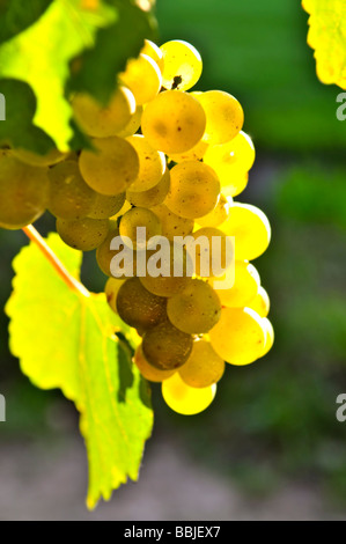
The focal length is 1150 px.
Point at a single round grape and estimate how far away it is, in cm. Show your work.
Pixel: (102, 114)
Edges: (75, 118), (134, 107)
Span in pixels = √((134 − 75)² + (118 − 107)²) = 60 px
Physical span ≈ 1.2 cm
Depth = focal length × physical span / span in pixels = 1150 × 1.2 / 60 = 23.0 cm
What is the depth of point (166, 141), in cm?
26.0
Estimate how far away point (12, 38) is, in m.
0.228
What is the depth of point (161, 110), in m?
0.258
